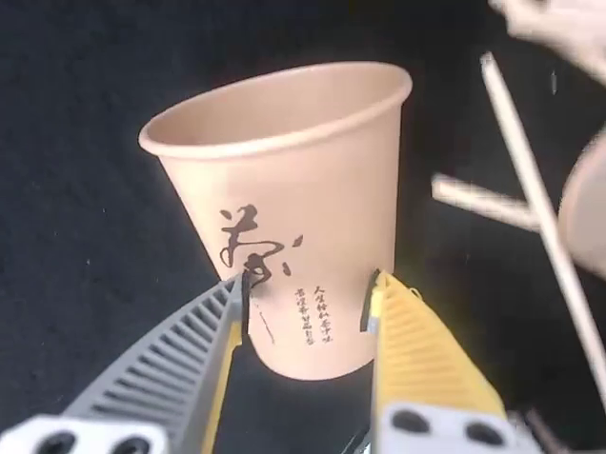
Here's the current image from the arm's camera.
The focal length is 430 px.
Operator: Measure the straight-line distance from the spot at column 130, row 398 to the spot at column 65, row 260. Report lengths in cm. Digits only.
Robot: 11.9
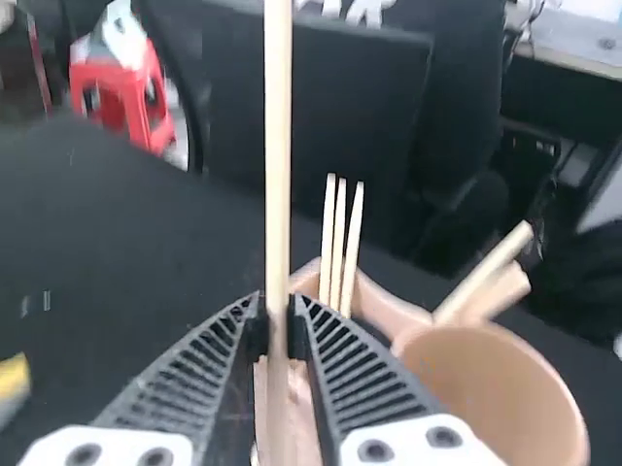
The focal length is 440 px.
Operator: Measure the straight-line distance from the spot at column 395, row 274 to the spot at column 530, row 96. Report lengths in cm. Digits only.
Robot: 130.7
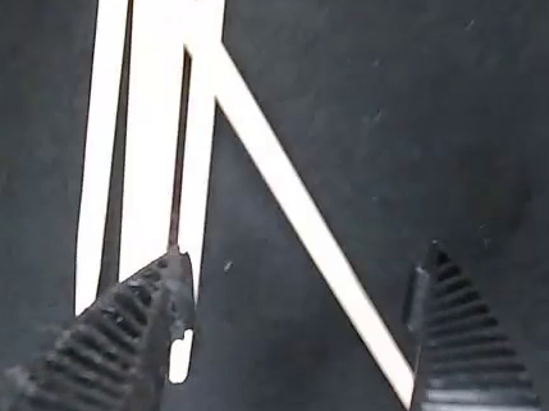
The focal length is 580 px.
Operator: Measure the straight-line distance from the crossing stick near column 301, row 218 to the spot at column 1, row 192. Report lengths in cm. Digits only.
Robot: 7.3
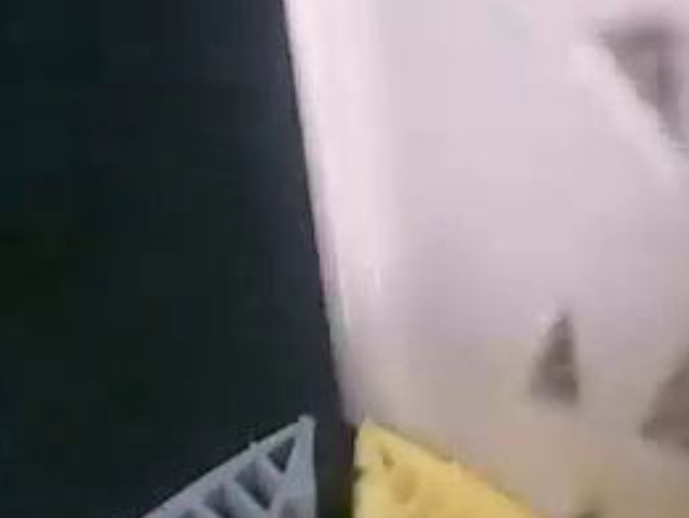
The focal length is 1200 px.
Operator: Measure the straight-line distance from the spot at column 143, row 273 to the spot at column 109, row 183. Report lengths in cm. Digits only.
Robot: 1.1
